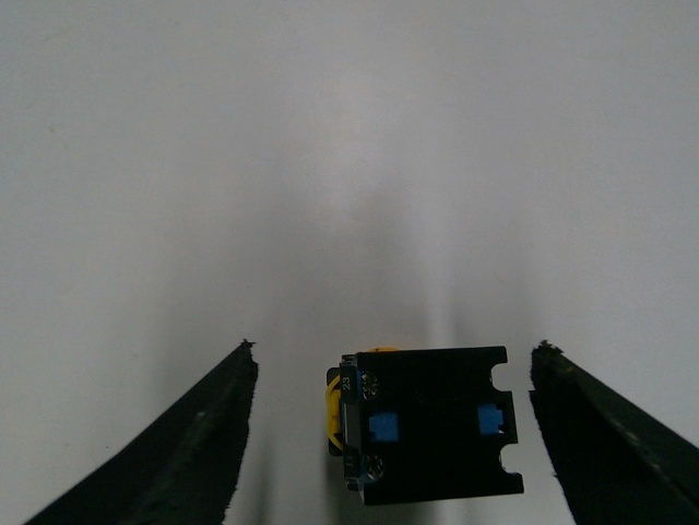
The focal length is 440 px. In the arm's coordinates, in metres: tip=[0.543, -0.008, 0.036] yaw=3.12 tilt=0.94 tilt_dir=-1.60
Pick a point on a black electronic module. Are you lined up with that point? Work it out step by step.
Black electronic module: at (428, 422)
Where the gripper would land if lowered straight down: (386, 360)
Gap right in the picture ≈ 0.007 m
Gap up in the picture ≈ -0.015 m
Picture right, in the arm's axes = (cos(yaw), sin(yaw)) = (cos(3.12), sin(3.12)) = (-1.000, 0.022)
Picture up, in the arm's axes = (-sin(yaw), cos(yaw)) = (-0.022, -1.000)
Move = gap right × picture right + gap up × picture up = 0.007 × (-1.000, 0.022) + (-0.015) × (-0.022, -1.000) = (-0.007, 0.015) m
Target = tip + move = (0.543, -0.008) + (-0.007, 0.015) = (0.536, 0.007) m
Length of the move = √((-0.007)² + 0.015²) = 0.017 m
Lined up (within 0.02 m)? 0.017 < 0.02, so yes
